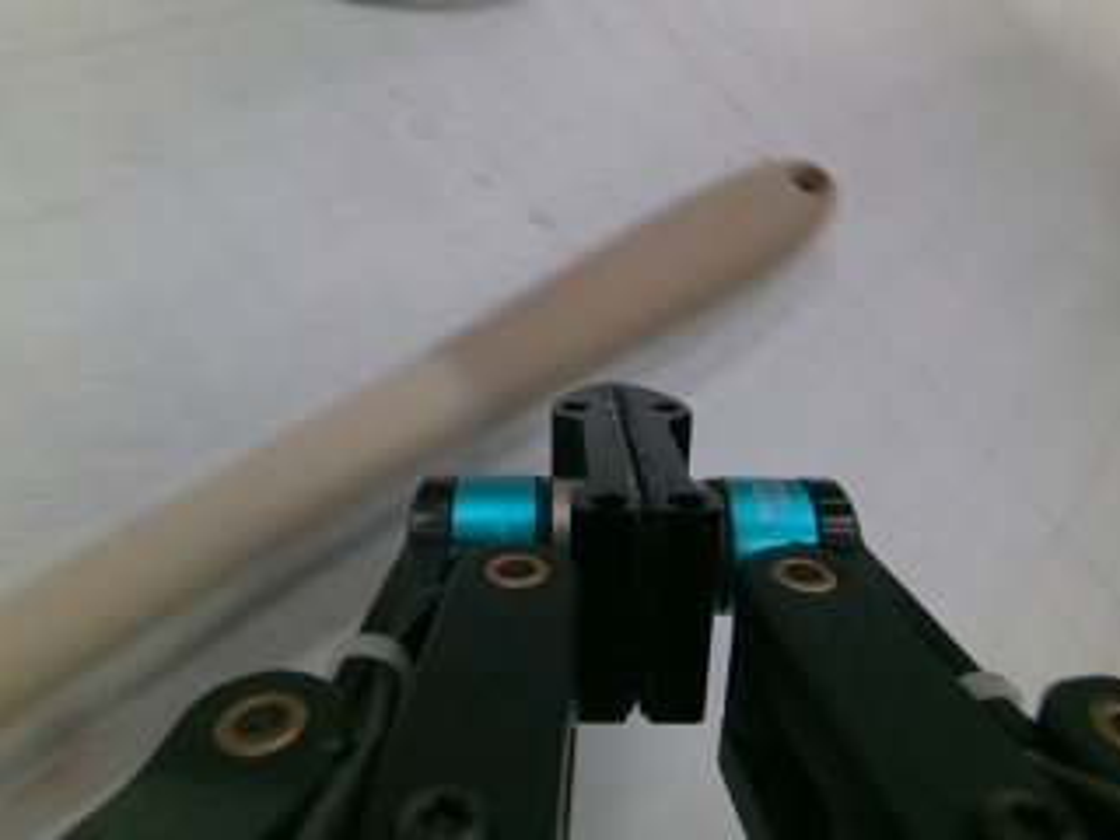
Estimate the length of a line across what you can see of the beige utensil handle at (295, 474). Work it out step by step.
Real span ≈ 1.5 cm
Edges: (276, 441), (323, 519)
Span in pixels = √((323 − 276)² + (519 − 441)²) = 91 px
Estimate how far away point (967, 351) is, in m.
0.20
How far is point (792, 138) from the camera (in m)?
0.21
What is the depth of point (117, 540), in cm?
10.6
